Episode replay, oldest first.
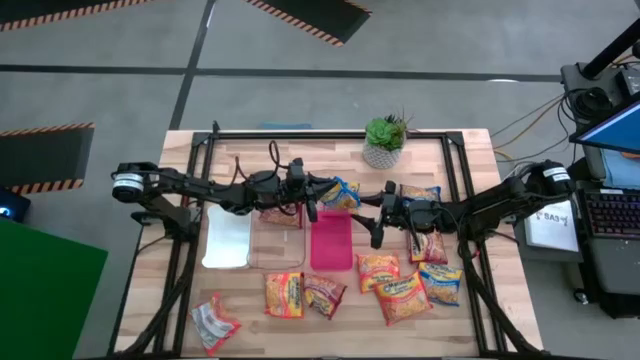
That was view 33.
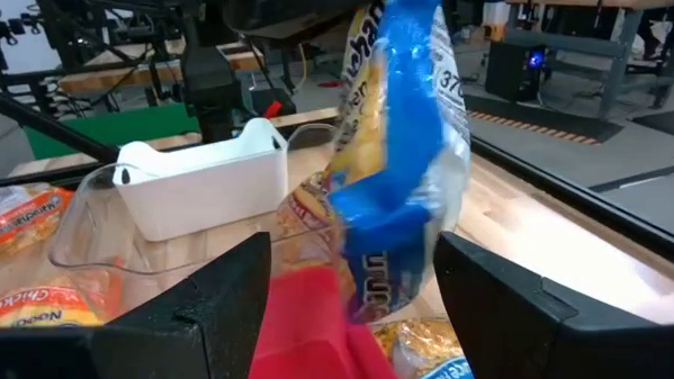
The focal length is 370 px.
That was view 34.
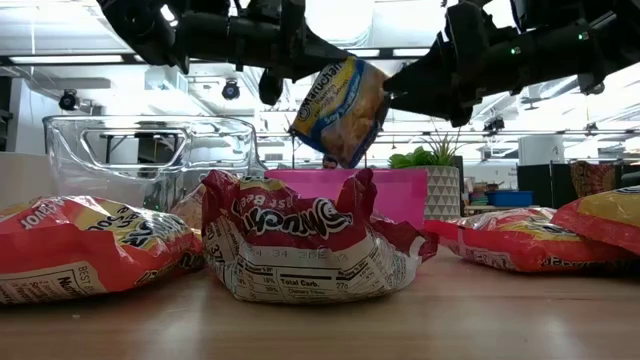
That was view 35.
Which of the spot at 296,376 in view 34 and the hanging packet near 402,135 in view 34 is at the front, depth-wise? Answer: It looks like the hanging packet near 402,135 in view 34 is nearer.
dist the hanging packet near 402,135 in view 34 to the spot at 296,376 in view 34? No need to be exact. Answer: Estimated: 21cm.
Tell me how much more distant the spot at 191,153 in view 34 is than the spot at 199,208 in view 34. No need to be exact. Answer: 10cm.
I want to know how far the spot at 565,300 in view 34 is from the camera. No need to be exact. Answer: Maybe 7cm.
